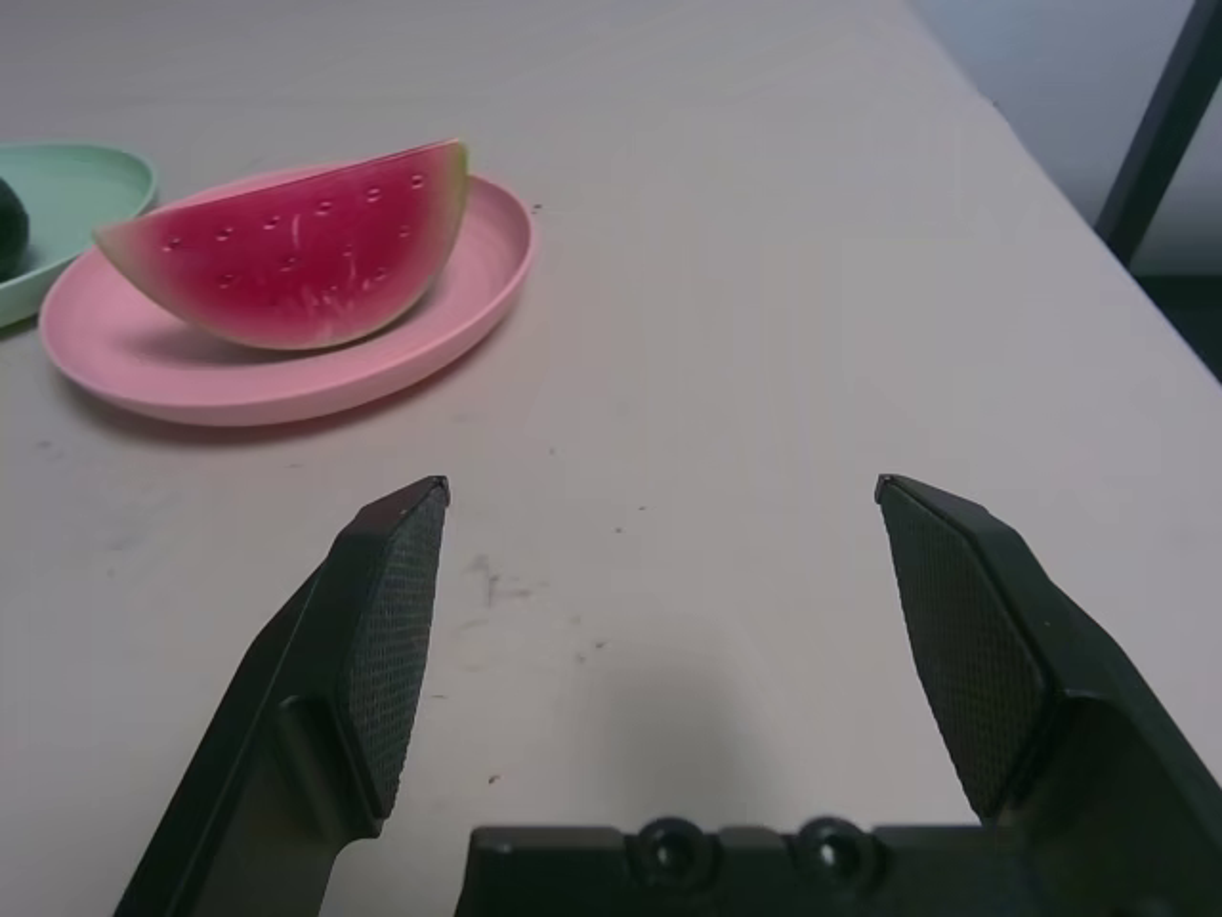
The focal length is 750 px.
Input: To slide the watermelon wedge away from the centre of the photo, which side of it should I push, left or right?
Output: right
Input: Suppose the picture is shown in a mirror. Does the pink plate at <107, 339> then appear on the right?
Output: yes
